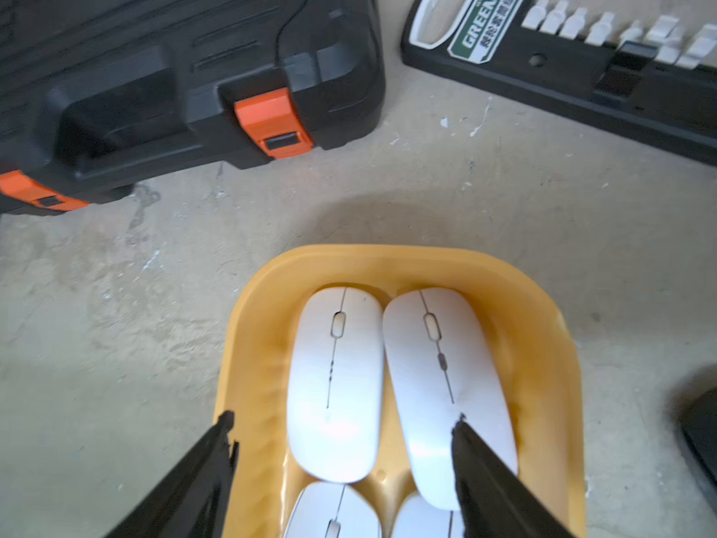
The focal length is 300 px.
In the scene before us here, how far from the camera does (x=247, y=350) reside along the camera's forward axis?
0.171 meters

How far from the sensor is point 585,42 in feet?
0.657

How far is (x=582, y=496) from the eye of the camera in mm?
120

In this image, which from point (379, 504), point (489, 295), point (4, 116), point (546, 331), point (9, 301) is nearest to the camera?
point (546, 331)

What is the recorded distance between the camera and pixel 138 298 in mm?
254

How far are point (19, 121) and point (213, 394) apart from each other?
242 mm

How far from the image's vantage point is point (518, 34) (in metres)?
0.210

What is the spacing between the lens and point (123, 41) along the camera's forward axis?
19.9cm

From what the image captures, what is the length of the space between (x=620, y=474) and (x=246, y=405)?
0.679 ft

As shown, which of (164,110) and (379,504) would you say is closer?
(379,504)

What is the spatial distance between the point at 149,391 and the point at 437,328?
0.234 metres

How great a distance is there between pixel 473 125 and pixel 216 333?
24.2cm

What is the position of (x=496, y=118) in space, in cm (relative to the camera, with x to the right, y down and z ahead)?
(9.5, -9.8, 21.8)

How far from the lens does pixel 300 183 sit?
241 millimetres

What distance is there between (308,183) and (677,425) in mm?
260

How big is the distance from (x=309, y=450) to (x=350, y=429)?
2.8 cm

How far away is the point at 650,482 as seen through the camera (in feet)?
0.557

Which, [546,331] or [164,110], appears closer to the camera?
[546,331]

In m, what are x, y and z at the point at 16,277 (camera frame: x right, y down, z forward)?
(-0.359, 0.008, 0.290)

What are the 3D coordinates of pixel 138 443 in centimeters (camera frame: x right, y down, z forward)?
(-17.9, 13.1, 23.1)

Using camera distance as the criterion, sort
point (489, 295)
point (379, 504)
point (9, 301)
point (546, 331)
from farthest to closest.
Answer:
1. point (9, 301)
2. point (379, 504)
3. point (489, 295)
4. point (546, 331)

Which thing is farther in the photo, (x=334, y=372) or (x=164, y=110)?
(x=164, y=110)

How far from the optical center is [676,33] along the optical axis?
197 mm
